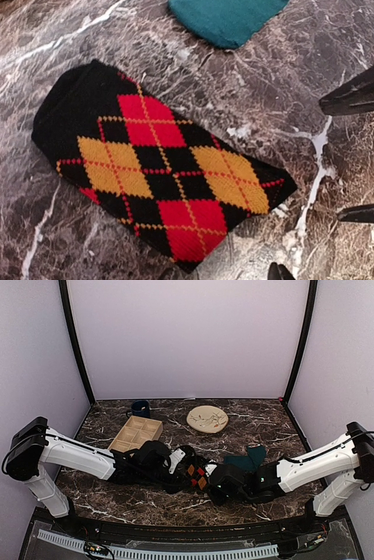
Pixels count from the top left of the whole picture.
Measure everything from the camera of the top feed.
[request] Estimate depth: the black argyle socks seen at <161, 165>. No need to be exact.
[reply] 6 inches
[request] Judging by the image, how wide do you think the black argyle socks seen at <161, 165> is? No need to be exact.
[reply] 3 inches
